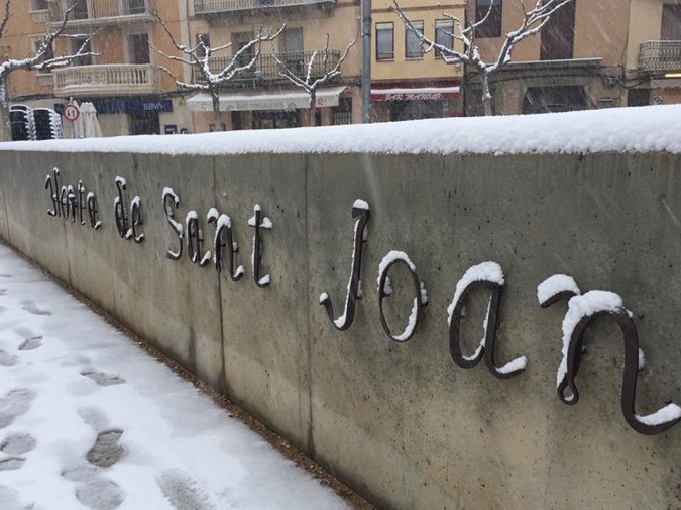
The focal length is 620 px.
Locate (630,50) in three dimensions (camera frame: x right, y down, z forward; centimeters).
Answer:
(1133, -799, 2424)

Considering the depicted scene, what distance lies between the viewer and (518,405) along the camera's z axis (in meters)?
1.81

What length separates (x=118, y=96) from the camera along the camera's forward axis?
96.0ft

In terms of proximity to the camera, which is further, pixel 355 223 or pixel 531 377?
pixel 355 223

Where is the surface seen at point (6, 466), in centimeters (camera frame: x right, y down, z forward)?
(-152, 96, 283)

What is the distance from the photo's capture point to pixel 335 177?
8.17ft

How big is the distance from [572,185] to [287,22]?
2852 centimetres

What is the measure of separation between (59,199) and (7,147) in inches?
113

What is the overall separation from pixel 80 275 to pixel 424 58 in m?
22.0

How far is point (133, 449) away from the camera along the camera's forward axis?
2993 mm

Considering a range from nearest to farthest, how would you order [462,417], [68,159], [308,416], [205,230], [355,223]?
[462,417], [355,223], [308,416], [205,230], [68,159]

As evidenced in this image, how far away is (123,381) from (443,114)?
2376 cm

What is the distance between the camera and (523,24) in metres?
23.7

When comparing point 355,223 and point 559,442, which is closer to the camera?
point 559,442

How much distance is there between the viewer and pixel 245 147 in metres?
3.07

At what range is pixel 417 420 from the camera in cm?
222

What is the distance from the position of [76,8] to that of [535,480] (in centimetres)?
3404

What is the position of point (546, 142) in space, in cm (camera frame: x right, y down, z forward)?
(55, -30, 166)

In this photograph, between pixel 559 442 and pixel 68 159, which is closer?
pixel 559 442

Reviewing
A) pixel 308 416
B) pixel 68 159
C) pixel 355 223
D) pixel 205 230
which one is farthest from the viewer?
pixel 68 159

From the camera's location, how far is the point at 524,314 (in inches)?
69.3

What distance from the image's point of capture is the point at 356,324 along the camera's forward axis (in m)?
2.48

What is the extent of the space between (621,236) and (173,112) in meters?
30.1
